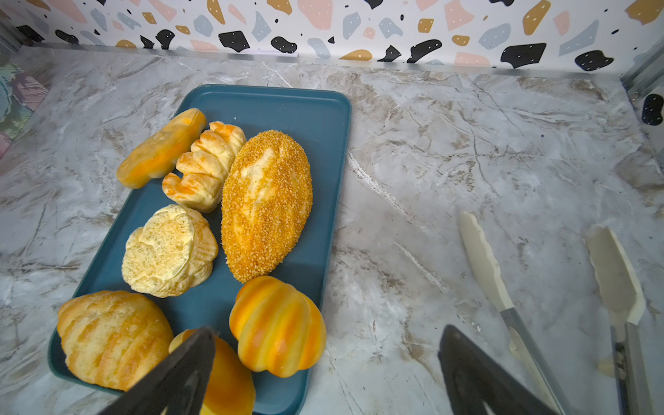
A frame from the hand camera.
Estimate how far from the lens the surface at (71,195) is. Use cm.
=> Approximately 32.7 centimetres.
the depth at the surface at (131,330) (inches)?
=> Its depth is about 8.2 inches.
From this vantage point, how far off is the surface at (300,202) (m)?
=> Estimated at 0.243 metres.
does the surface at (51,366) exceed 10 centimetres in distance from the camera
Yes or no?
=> yes
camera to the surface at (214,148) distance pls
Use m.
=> Looks like 0.274 metres.
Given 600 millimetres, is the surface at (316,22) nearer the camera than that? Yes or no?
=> yes
